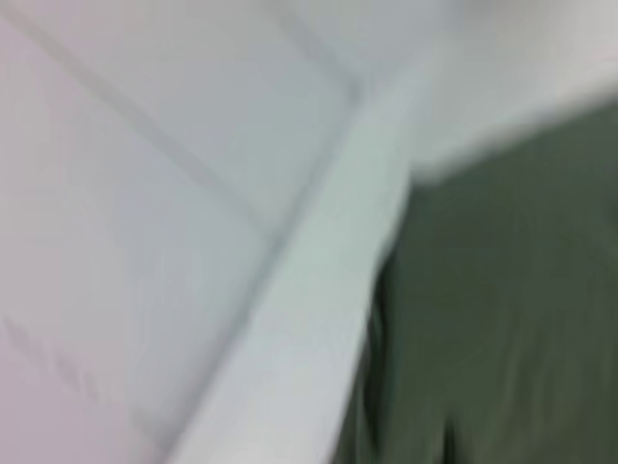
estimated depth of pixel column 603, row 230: 49.5 cm.
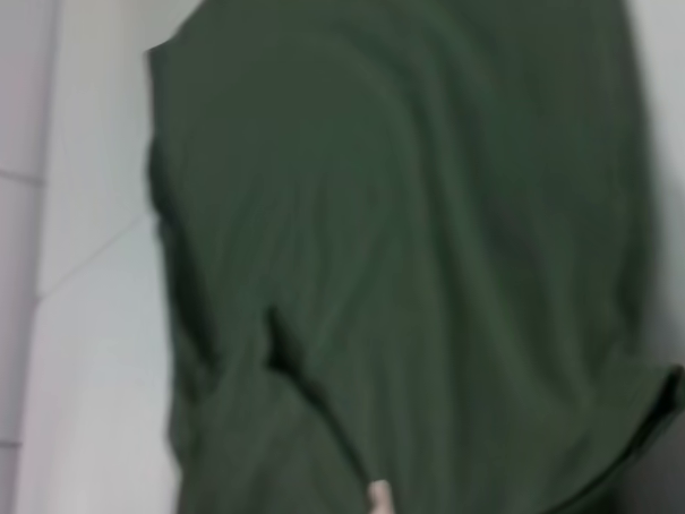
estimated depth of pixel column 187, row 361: 56.4 cm.
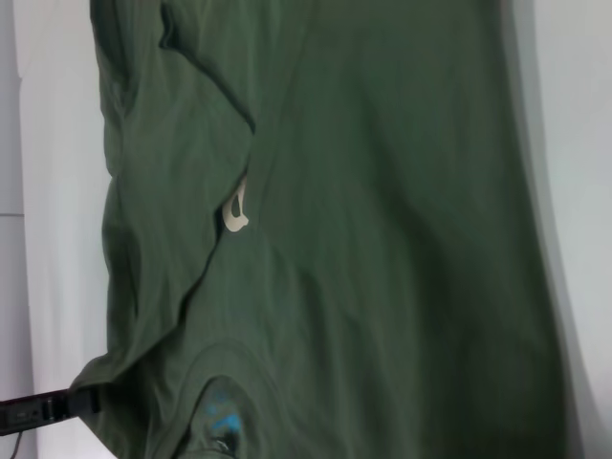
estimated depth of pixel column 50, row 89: 75.6 cm.
